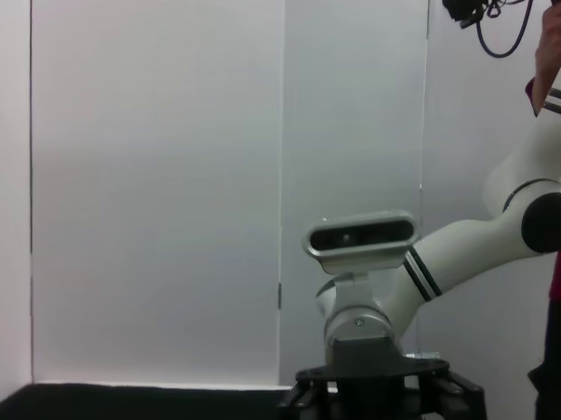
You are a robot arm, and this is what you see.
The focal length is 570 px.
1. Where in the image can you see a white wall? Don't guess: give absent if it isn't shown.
(165, 175)
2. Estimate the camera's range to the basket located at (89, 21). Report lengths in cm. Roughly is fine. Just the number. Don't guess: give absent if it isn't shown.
absent
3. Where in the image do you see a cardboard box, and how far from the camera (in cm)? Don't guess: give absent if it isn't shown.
absent
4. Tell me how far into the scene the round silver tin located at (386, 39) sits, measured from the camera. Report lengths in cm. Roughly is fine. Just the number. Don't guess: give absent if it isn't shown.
absent
